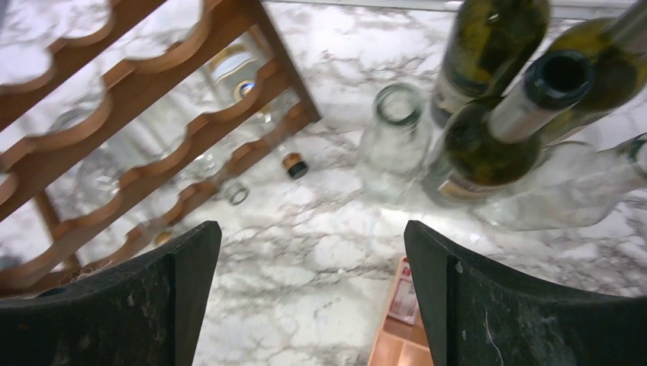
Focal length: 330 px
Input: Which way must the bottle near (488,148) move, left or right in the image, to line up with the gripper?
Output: left
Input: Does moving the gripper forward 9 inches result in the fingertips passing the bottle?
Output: yes
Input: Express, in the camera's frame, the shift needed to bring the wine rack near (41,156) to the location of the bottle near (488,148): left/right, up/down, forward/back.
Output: 13.2 inches right, 0.2 inches up and 0.5 inches back
